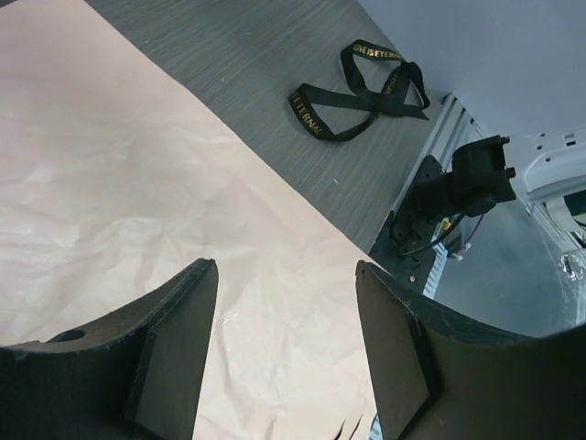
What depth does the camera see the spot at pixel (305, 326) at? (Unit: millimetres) 399 mm.
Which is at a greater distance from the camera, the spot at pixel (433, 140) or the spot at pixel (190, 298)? The spot at pixel (433, 140).
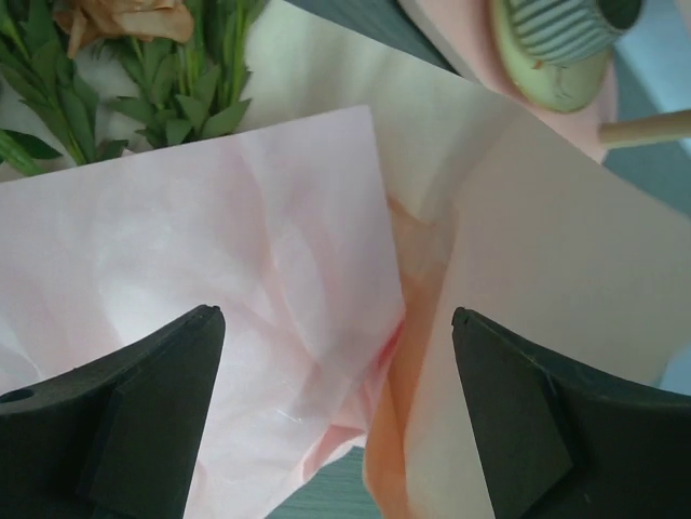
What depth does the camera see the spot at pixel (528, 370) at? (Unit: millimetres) 89 mm.
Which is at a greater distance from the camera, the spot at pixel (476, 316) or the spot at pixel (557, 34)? The spot at pixel (557, 34).
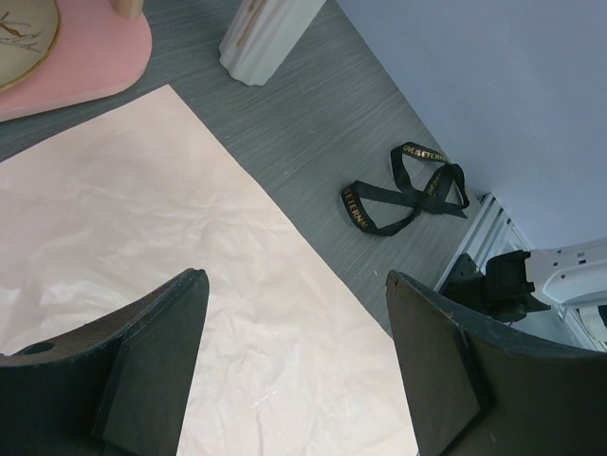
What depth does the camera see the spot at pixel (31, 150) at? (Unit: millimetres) 353 mm.
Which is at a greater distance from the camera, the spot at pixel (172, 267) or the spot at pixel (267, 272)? The spot at pixel (267, 272).
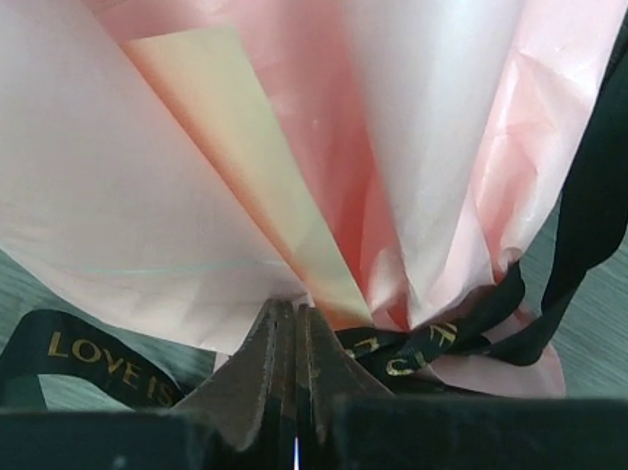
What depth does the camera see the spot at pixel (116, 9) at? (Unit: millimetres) 153 mm.
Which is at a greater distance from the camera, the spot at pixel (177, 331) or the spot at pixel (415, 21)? The spot at pixel (177, 331).
